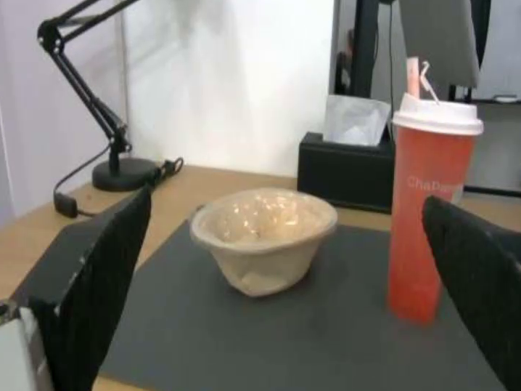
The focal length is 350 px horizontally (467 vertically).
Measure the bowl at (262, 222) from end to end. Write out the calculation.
Physical size ≈ 13.5 cm
Endpoints: (238, 193), (305, 273)
Size in the image = √((305 − 238)² + (273 − 193)²) = 104 px
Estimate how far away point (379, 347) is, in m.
0.368
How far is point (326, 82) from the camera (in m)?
0.830
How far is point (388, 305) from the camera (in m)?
0.425
